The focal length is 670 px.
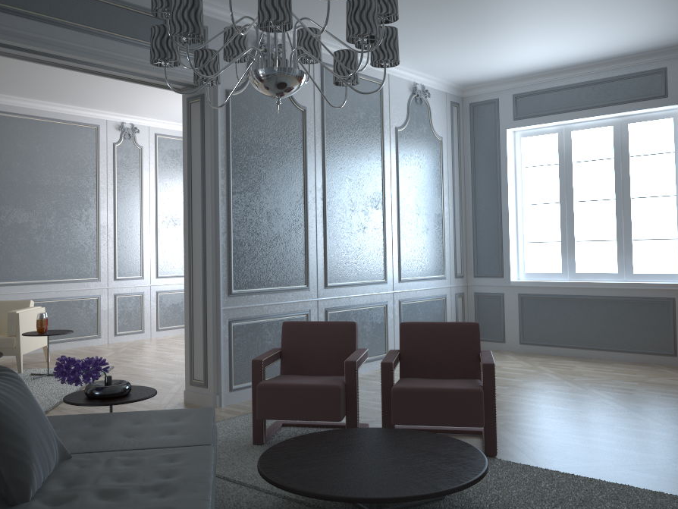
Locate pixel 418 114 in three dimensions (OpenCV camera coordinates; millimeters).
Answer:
(769, -1363, 6490)

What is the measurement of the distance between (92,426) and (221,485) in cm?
65

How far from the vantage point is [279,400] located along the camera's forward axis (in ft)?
11.4

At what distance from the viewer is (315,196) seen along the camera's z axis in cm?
536

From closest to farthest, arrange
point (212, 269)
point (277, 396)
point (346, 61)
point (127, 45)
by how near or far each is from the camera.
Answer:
1. point (346, 61)
2. point (277, 396)
3. point (127, 45)
4. point (212, 269)

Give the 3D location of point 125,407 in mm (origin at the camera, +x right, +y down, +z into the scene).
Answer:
(-1454, 1042, 4610)

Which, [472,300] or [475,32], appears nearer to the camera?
[475,32]

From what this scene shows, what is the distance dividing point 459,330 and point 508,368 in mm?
2315

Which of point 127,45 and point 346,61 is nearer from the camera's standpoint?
point 346,61

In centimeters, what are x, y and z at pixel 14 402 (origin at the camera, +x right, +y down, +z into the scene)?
(-94, 42, 194)

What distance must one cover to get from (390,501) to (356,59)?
184cm

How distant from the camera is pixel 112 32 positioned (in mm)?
3972

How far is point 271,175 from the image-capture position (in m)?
4.97

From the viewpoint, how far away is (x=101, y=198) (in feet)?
25.9

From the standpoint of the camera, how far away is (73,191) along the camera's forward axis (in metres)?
7.62

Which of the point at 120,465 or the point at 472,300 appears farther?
the point at 472,300

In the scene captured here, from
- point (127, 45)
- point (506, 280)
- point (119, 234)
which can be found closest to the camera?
point (127, 45)

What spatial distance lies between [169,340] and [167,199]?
5.97 feet

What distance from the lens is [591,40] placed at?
5524 millimetres

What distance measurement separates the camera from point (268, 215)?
4.94 meters

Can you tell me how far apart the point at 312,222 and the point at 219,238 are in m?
0.96

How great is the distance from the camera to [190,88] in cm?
457

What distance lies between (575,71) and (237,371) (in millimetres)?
4228
